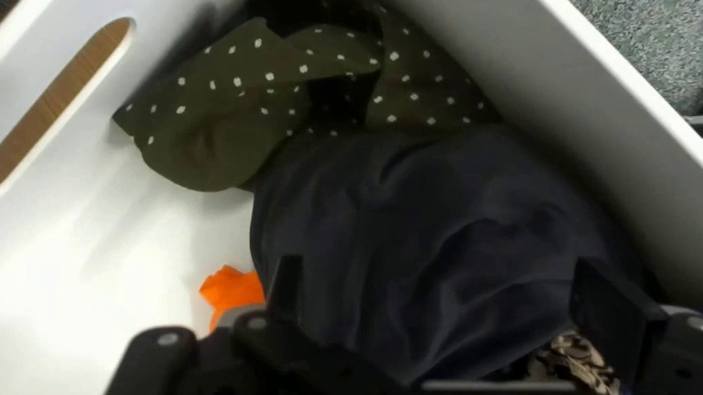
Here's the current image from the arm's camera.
The direct distance between the black clothing near (425,228) and the olive dotted cloth near (289,86) works out to 3.5 in.
Taking depth into account, point (641,187) and the box near (630,113) are 2.1 in apart.
The Euclidean distance from point (352,105) to point (283,29) measures 2.2 in.
